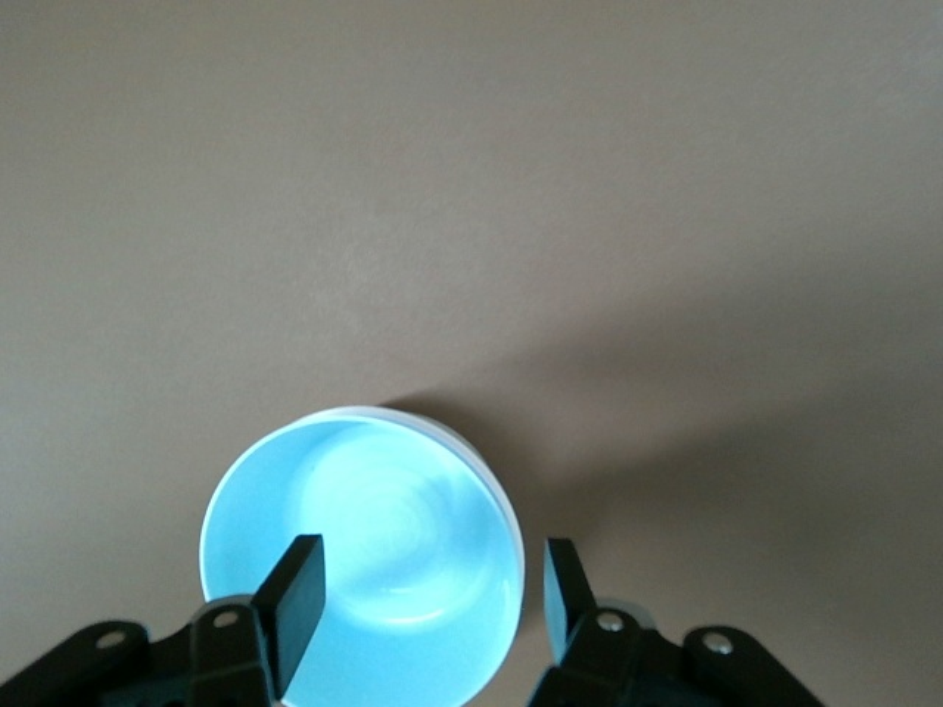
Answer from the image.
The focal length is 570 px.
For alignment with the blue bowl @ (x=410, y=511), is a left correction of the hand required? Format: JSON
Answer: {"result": true}
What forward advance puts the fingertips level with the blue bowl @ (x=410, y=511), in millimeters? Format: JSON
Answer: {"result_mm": 68}
